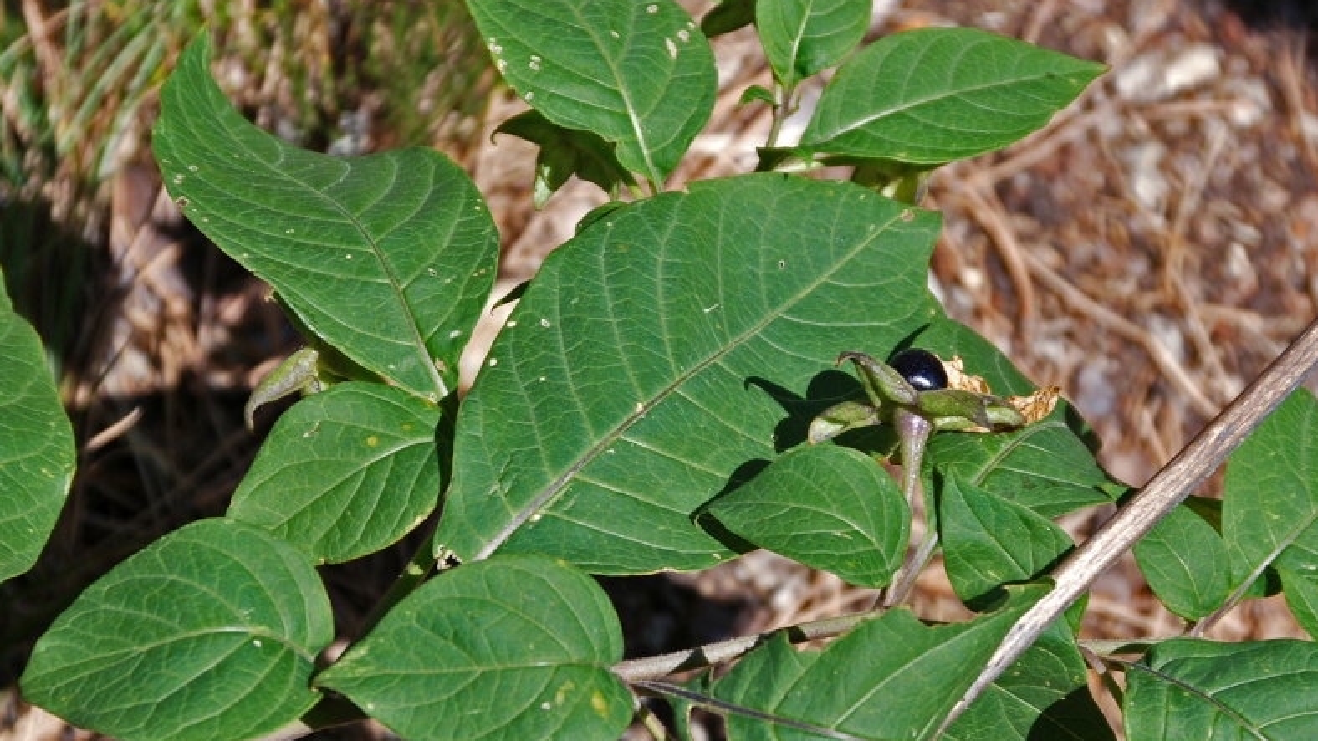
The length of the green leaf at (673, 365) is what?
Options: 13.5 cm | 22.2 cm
13.5 cm

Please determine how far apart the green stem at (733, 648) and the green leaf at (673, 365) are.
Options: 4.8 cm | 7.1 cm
7.1 cm

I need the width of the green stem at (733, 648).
0.5 cm.

